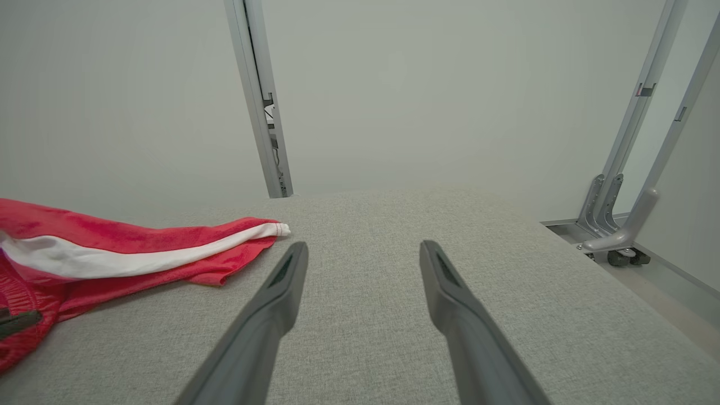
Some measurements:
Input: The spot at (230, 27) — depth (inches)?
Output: 22.2
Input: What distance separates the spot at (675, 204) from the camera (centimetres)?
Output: 61.7
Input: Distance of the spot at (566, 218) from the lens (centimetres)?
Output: 89.5
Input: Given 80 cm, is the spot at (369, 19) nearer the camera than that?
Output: Yes.
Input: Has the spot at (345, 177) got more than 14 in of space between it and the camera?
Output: Yes.
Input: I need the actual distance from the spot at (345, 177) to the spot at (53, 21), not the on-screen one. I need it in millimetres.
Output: 686
